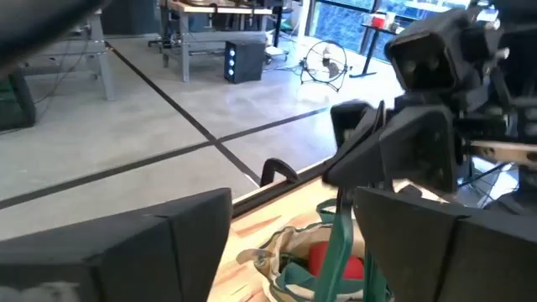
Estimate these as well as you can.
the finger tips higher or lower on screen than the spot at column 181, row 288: Higher.
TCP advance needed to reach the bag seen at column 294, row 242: 20.9 cm.
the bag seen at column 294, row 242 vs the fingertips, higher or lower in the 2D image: Lower.
